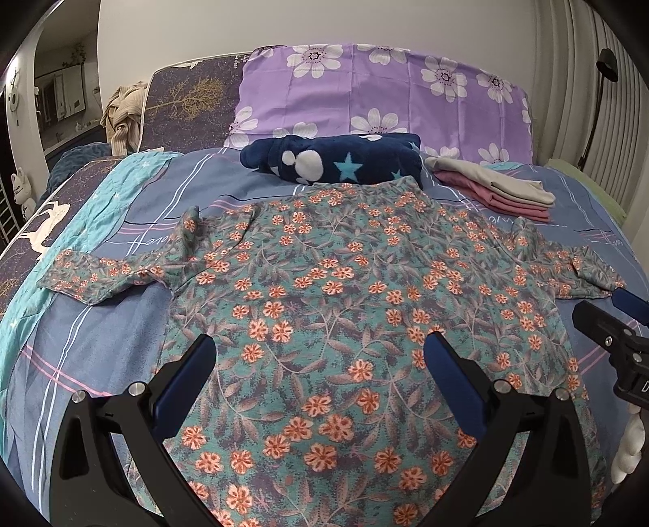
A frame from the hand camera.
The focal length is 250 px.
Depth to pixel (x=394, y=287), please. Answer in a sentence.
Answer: It's 9.5 inches away.
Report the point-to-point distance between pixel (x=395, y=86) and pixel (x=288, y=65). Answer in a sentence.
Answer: My estimate is 18.4 inches.
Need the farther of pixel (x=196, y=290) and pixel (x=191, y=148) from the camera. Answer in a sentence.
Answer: That would be pixel (x=191, y=148).
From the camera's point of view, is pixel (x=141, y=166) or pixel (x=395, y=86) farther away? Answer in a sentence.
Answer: Pixel (x=395, y=86) is farther.
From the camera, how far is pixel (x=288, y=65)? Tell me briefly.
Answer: About 32.0 inches.
